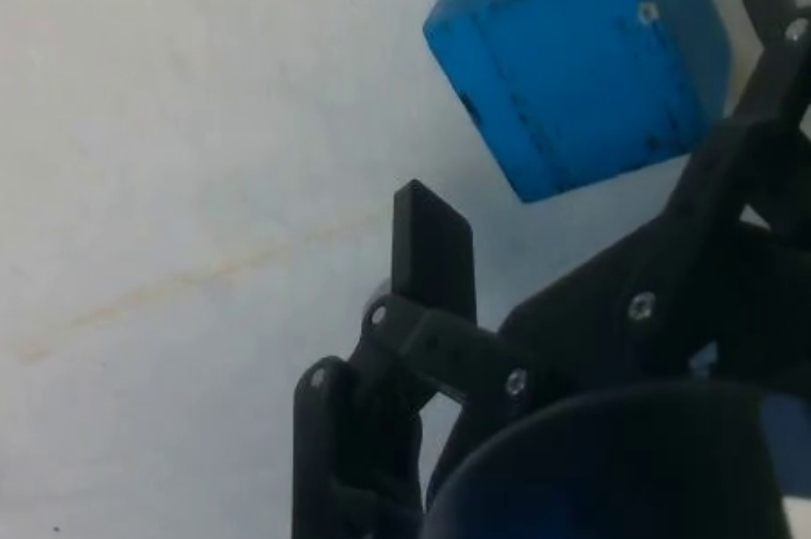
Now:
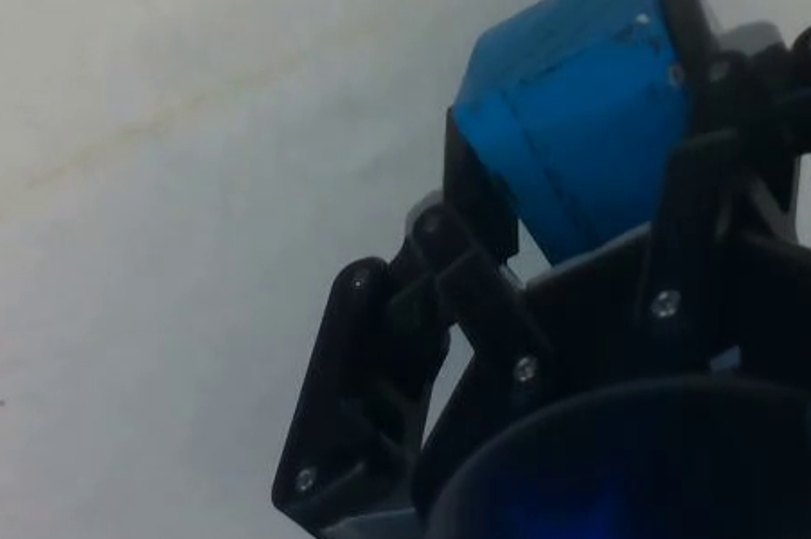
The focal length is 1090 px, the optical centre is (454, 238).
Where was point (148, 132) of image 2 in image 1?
[203, 283]
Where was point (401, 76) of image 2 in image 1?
[507, 251]
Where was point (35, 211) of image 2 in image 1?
[80, 351]
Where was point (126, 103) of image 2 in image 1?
[178, 252]
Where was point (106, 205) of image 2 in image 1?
[159, 353]
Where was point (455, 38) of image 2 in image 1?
[578, 215]
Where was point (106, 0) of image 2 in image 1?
[152, 142]
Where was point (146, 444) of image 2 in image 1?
out of view
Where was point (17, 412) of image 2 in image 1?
out of view
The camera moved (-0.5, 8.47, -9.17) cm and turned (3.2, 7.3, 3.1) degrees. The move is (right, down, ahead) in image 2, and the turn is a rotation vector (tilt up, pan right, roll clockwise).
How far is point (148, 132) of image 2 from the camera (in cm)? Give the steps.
In image 1: (203, 283)
Lens distortion: small
Corrected for the turn = (203, 283) rotated by (-3.2, -7.3, -3.1) degrees = (55, 365)
Shift in y = 365 - 132 = 233 px
Pixels from centre = 365 - 238 = 127 px
Depth = (focal length × move down - pixels from centre × move ahead) / shift = (1090 × 8.47 - 127 × (-9.17)) / 233 = (9232.3 - (-1164.59)) / 233 = 10396.89 / 233 = 44.6 cm
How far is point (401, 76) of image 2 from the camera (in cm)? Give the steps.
In image 1: (507, 251)
Lens distortion: small
Corrected for the turn = (507, 251) rotated by (-3.2, -7.3, -3.1) degrees = (370, 313)
Shift in y = 313 - 76 = 237 px
Pixels from centre = 313 - 238 = 75 px
Depth = (focal length × move down - pixels from centre × move ahead) / shift = (1090 × 8.47 - 75 × (-9.17)) / 237 = (9232.3 - (-687.75)) / 237 = 9920.05 / 237 = 41.9 cm
